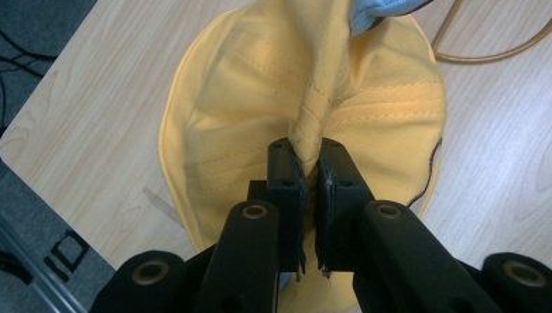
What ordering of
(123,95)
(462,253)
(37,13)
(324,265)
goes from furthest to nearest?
(37,13)
(123,95)
(462,253)
(324,265)

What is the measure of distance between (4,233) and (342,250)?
1370 millimetres

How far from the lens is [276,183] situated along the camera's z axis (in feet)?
0.270

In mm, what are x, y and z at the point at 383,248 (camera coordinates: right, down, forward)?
(22, 19, 62)

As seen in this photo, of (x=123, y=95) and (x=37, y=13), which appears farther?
(x=37, y=13)

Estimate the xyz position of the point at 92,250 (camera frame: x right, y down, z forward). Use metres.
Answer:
(-0.598, 0.306, 0.992)

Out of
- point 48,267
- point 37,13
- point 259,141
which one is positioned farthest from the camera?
point 37,13

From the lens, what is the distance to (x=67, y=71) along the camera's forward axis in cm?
34.8

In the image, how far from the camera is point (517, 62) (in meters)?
0.259

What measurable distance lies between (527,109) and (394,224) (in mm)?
266

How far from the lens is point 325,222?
83 millimetres

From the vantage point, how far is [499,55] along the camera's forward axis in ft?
0.854

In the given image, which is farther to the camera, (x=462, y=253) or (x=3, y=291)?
(x=3, y=291)

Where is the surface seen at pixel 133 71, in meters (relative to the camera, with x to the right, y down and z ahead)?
(-0.155, -0.093, 0.331)

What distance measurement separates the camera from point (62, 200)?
1.074 ft

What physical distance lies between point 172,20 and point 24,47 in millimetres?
1210

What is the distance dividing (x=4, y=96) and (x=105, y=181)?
1201 millimetres

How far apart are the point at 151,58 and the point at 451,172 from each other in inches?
12.39

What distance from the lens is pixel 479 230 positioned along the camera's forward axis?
0.249 meters

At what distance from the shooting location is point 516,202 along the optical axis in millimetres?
246

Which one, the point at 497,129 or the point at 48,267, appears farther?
the point at 48,267

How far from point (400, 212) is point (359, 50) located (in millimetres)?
84

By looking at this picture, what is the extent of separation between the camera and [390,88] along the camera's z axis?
0.435ft
